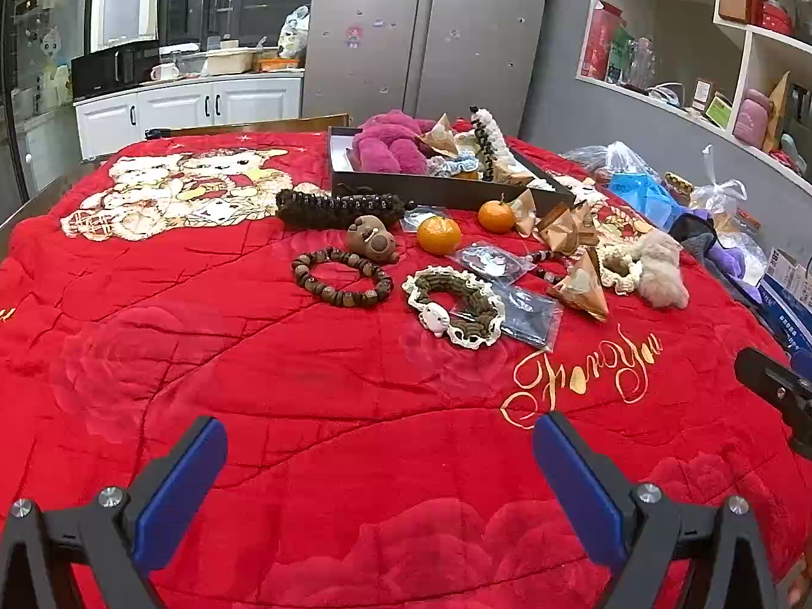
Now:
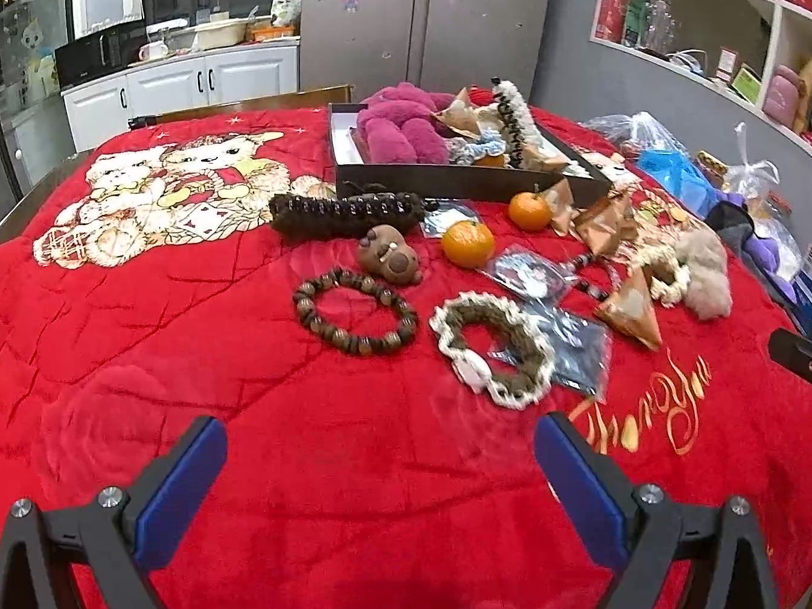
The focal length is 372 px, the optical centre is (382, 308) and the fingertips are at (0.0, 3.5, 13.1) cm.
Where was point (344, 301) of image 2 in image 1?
[333, 271]
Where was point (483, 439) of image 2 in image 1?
[442, 368]
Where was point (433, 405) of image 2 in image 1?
[401, 343]
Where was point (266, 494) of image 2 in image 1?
[257, 399]
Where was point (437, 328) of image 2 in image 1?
[407, 289]
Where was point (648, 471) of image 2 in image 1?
[595, 413]
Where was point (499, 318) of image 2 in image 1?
[460, 285]
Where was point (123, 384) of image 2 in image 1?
[144, 320]
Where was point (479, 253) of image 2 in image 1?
[447, 242]
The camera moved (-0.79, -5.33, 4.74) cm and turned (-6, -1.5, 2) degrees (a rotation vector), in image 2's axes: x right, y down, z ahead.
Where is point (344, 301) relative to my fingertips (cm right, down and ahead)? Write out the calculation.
Same point in image 1: (333, 271)
Lens distortion: small
Corrected for the turn = (333, 271) rotated by (6, 1.5, -2) degrees = (340, 233)
Parallax in y = 233 - 301 = -68 px
Pixels from centre = 233 - 308 = -75 px
Depth = (focal length * move down - pixels from centre * move ahead) / parallax = (372 * (-5.33) - (-75) * 4.74) / (-68) = (-1982.76 - (-355.5)) / (-68) = -1627.26 / (-68) = 23.9 cm
Right of the camera = (x - centre x) * depth / focal length = (344 - 382) * 23.9 / 372 = -2.4 cm
Down from the camera = (y - centre y) * depth / focal length = (301 - 308) * 23.9 / 372 = -0.4 cm
From the fingertips = (right, down, depth) - fingertips = (-2.4, -0.4, 23.9) - (0.0, 3.5, 13.1) = (-2.4, -3.9, 10.8) cm
Would the fingertips close on that exact spot? no
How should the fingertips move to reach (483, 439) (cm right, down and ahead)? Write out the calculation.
Same point in image 1: (442, 368)
Lens distortion: small
Corrected for the turn = (442, 368) rotated by (6, 1.5, -2) degrees = (453, 326)
Parallax in y = 326 - 439 = -113 px
Pixels from centre = 326 - 308 = 18 px
Depth = (focal length * move down - pixels from centre * move ahead) / parallax = (372 * (-5.33) - 18 * 4.74) / (-113) = (-1982.76 - 85.32) / (-113) = -2068.08 / (-113) = 18.3 cm
Right of the camera ~ 5.3 cm
Down from the camera ~ 6.9 cm
From the fingertips = (right, down, depth) - fingertips = (5.3, 6.9, 18.3) - (0.0, 3.5, 13.1) = (5.3, 3.4, 5.2) cm
Would the fingertips close on that exact spot? no
